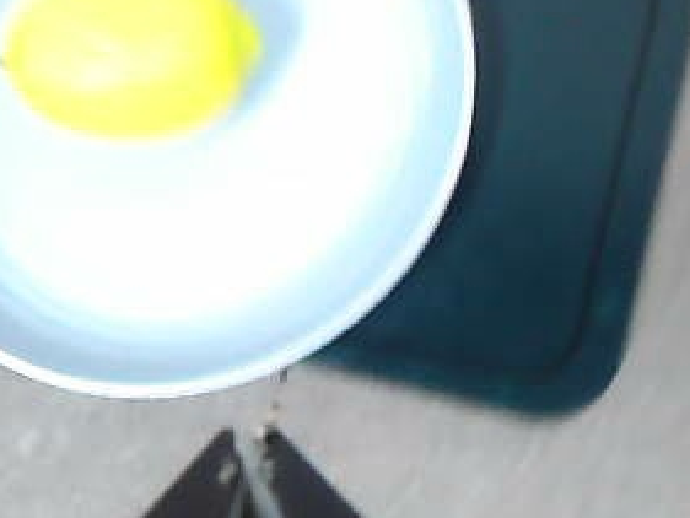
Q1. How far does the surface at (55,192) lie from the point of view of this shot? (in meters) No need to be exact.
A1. 0.36 meters

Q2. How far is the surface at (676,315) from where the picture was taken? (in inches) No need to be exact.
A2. 14 inches

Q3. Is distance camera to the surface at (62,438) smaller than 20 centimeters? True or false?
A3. False

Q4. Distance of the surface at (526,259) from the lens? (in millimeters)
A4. 349 millimeters

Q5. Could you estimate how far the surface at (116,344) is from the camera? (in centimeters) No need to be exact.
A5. 34 centimeters

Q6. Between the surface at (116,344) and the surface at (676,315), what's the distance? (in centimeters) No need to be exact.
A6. 17 centimeters

